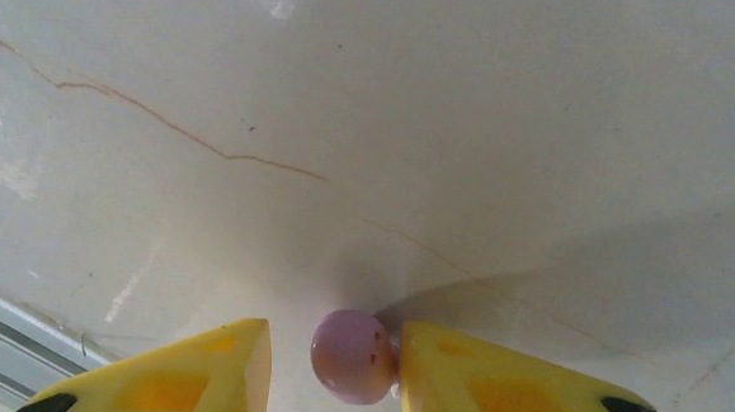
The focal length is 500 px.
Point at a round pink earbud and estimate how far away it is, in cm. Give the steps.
Location: (353, 355)
Opposite edges: (354, 309), (354, 403)
Apparent size = 403 - 309 = 94 px
Actual size ~ 1.7 cm
Depth = focal length * actual size / apparent size = 500 * 1.7 / 94 = 9.0 cm
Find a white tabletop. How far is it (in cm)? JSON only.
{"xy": [432, 51], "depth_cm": 6.6}
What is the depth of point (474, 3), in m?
0.062
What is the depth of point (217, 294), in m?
0.105
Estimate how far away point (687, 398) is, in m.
0.092
